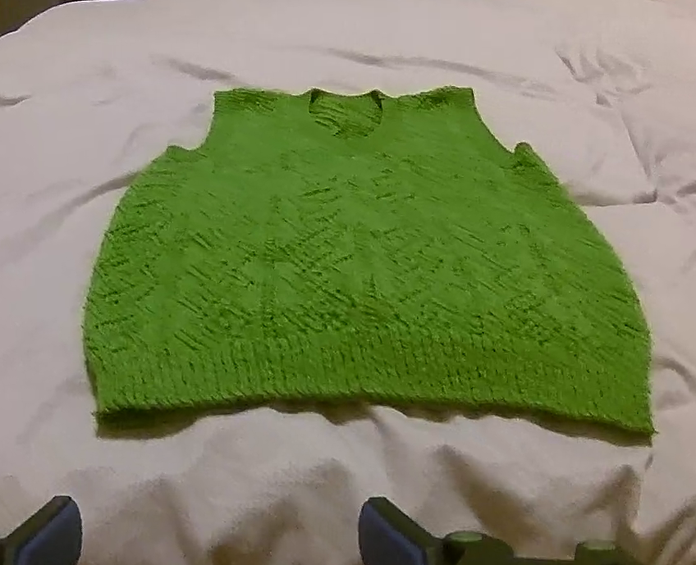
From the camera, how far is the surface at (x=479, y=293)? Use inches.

About 15.0 in.

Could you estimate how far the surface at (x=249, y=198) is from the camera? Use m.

It's roughly 0.470 m from the lens.

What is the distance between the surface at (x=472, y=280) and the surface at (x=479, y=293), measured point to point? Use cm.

Best guess: 1.4 cm.

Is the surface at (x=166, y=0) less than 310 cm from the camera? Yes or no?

yes

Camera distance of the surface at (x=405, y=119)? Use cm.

Maybe 68.6 cm.

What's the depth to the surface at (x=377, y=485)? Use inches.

Around 11.4 in.

